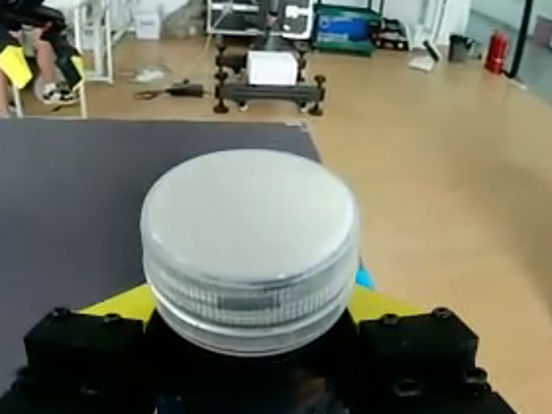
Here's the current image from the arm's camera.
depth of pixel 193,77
approx. 115.8 in

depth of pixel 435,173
approx. 84.9 in

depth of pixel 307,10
approx. 134.1 in

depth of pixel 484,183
approx. 82.8 in

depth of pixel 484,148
approx. 95.2 in

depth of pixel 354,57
approx. 143.6 in

